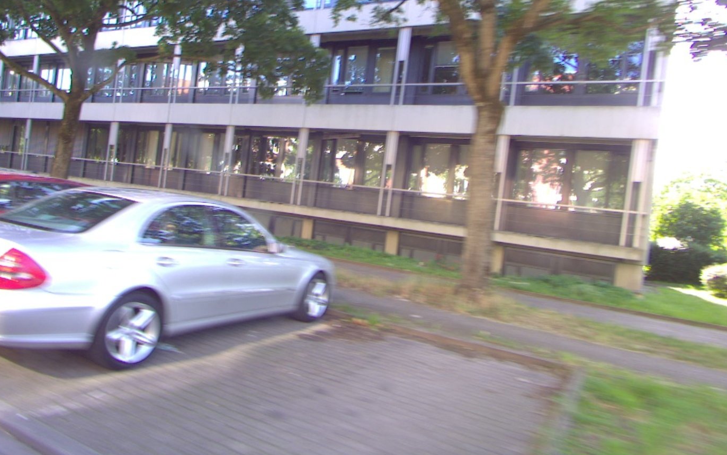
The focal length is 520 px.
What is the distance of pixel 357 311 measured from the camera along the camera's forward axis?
702 cm

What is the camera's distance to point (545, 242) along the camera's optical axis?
52.7ft

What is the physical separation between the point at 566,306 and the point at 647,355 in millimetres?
3488

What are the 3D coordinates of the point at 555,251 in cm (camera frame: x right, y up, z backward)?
(598, -71, -1697)

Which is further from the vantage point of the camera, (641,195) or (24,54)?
(24,54)

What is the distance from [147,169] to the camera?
25522 mm

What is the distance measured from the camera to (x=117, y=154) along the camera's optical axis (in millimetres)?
29678

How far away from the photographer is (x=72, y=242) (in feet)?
12.4

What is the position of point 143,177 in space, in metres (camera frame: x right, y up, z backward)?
(-11.12, 2.42, -25.52)

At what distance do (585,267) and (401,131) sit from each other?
7174 mm

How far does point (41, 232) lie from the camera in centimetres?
379

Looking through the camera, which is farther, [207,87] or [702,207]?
[702,207]

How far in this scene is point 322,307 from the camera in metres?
6.91

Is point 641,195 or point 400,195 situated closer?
point 641,195

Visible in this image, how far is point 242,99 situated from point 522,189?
12.5 meters

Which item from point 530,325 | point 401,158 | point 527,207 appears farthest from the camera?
point 401,158

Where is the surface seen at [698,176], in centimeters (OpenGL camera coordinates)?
(2916, 431, -4832)

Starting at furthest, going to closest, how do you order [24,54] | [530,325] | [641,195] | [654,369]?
1. [24,54]
2. [641,195]
3. [530,325]
4. [654,369]

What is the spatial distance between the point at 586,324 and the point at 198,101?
20.8 m

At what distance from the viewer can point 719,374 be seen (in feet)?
21.4

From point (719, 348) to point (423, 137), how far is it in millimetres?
12740

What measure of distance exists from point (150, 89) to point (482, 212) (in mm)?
20452

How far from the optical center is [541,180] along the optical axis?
1778cm
